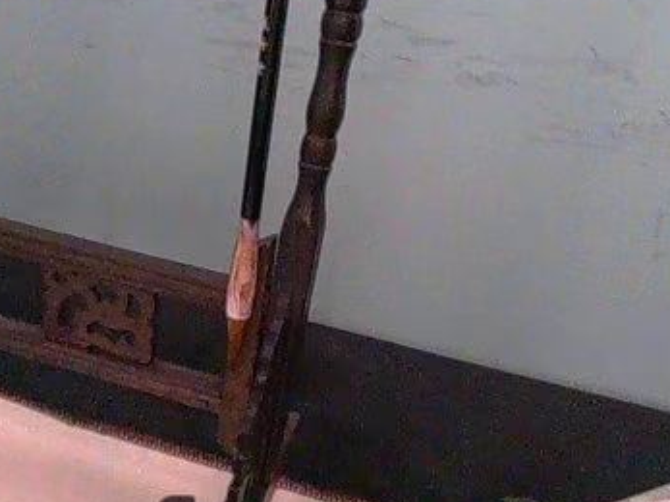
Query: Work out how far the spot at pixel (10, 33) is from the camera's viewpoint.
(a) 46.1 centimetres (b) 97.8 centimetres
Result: a
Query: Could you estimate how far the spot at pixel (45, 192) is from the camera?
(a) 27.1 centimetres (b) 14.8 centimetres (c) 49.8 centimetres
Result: c
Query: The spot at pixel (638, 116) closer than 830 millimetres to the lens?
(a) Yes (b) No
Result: a
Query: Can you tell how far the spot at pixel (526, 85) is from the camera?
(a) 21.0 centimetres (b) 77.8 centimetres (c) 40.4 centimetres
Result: c
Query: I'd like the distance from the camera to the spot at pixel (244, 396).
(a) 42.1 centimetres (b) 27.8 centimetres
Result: b
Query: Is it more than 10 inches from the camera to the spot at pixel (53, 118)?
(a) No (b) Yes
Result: b
